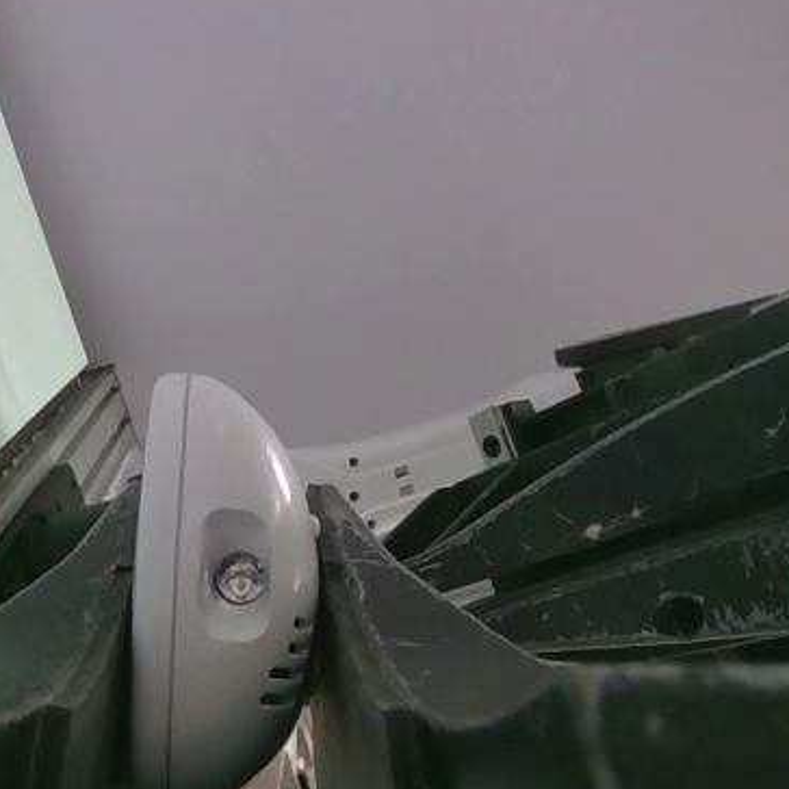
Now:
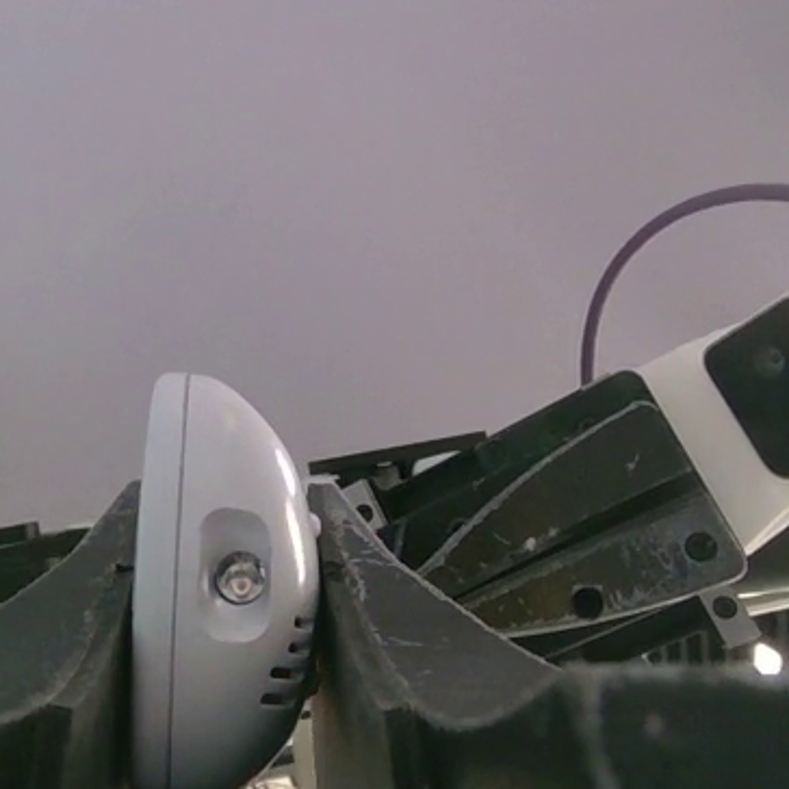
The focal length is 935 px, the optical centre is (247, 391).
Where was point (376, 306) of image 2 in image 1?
[560, 191]
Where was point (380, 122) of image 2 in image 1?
out of view
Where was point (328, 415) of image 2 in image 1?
[516, 313]
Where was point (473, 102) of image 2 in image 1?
out of view
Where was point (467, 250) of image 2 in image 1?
[660, 115]
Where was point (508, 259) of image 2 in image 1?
[709, 118]
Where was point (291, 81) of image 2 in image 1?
out of view
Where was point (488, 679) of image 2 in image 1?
on the gripper
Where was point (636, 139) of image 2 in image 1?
out of view
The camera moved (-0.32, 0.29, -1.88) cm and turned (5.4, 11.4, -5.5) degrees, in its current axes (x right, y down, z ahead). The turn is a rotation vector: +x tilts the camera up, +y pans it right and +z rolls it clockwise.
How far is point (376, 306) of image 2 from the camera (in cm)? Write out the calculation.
Match in image 1: (560, 191)
Lens distortion: small
Corrected for the turn = (560, 191) rotated by (-5.4, -11.4, 5.5) degrees = (373, 309)
Shift in x = 373 - 376 = -3 px, too small to triangulate
Depth ≈ 81.7 cm
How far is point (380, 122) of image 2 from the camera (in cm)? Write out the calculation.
Match in image 1: out of view, so can't triangulate
Depth ≈ 79.0 cm
